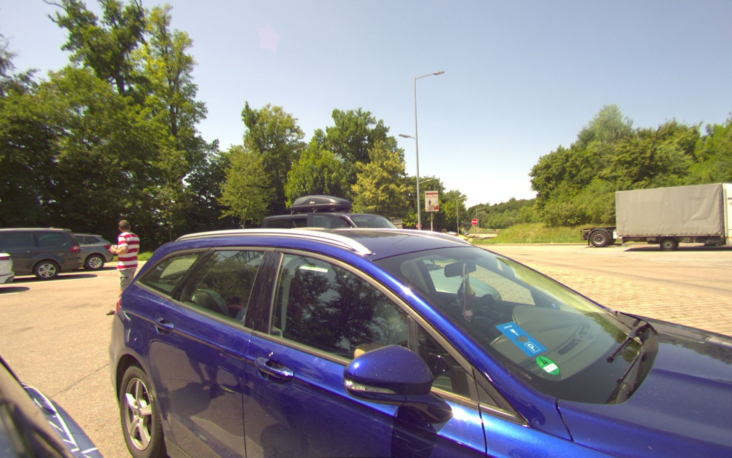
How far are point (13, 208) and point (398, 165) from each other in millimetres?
22097

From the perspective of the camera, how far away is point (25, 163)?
21061 millimetres

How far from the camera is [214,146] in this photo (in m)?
42.4

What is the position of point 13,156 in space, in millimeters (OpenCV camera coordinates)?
(-19108, -3814, 20944)

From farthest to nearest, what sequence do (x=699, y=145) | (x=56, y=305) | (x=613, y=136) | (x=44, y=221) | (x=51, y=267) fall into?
(x=613, y=136), (x=699, y=145), (x=44, y=221), (x=51, y=267), (x=56, y=305)

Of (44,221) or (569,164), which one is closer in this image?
(44,221)

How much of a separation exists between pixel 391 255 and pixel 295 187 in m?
33.4

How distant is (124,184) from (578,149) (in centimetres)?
5036

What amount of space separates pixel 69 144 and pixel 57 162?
11.9 ft

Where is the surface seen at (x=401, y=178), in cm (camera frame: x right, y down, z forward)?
(264, -309, 2466)

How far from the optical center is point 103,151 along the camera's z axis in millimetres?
24766

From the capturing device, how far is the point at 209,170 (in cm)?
3890

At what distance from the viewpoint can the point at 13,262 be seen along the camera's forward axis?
12.1 meters

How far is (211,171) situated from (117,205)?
49.5 ft

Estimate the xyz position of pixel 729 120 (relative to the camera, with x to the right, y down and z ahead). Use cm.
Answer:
(3418, -959, 3518)

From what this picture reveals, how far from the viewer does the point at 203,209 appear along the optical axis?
37156 millimetres

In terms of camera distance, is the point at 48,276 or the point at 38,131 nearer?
the point at 48,276

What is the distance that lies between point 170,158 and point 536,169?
42.9 m

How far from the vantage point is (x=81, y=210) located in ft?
79.1

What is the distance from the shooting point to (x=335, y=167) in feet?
120

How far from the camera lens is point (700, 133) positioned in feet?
126

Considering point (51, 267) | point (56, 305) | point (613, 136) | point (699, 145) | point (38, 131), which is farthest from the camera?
point (613, 136)
